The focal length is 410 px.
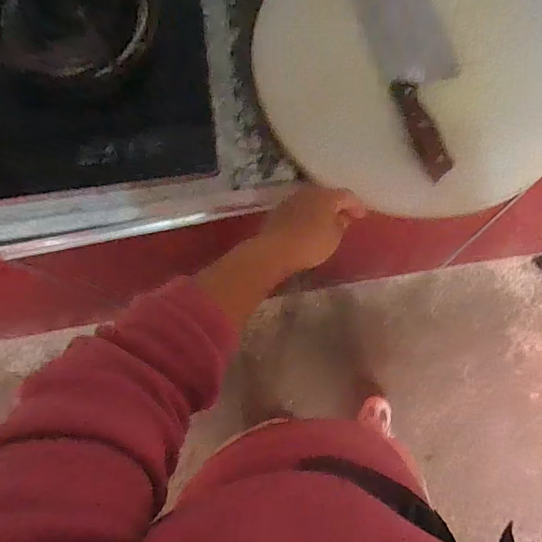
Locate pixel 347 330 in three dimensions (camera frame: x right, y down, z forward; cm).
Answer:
(23.2, 18.2, 119.1)

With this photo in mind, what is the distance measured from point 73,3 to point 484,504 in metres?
1.28

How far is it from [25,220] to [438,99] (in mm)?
488

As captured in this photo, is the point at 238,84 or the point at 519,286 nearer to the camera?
the point at 238,84

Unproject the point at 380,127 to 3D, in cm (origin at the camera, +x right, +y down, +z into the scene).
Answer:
(12.7, -15.9, 47.4)

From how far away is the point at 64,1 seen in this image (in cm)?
53.0

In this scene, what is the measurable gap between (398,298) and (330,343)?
9.40 inches

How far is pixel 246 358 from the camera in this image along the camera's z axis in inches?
45.50

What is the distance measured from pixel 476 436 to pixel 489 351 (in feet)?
0.80

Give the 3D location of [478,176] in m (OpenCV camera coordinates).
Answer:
(0.235, -0.103, 0.452)

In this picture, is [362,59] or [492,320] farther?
[492,320]

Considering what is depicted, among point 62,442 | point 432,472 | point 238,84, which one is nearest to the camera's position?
point 62,442

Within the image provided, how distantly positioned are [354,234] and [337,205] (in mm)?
837

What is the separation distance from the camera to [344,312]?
3.922 ft

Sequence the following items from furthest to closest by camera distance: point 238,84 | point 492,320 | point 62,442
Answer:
point 492,320 > point 238,84 > point 62,442

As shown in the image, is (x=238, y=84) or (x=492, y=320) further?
(x=492, y=320)

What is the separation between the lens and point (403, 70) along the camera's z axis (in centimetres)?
47.4

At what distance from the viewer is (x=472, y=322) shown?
3.706ft

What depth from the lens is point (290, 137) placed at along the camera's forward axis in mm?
491

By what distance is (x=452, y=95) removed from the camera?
1.548ft

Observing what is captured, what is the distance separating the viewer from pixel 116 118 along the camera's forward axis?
1.971 feet

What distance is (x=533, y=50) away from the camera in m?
0.47

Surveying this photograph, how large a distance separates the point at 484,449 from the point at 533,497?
0.572 ft
